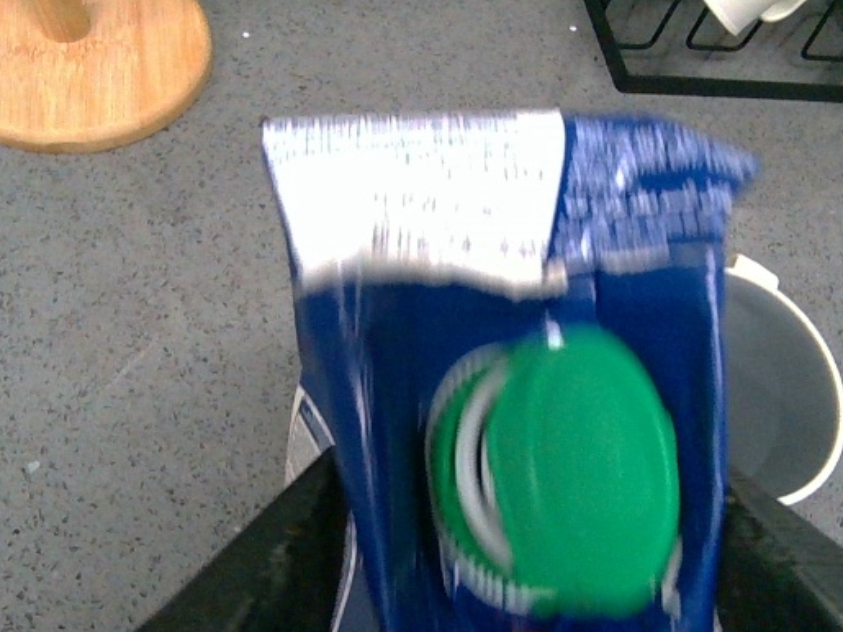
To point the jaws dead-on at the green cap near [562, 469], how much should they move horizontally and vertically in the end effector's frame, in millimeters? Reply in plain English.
Needs 1mm right and 21mm up to point at the green cap near [562, 469].

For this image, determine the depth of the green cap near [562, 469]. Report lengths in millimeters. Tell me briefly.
Close to 71mm.

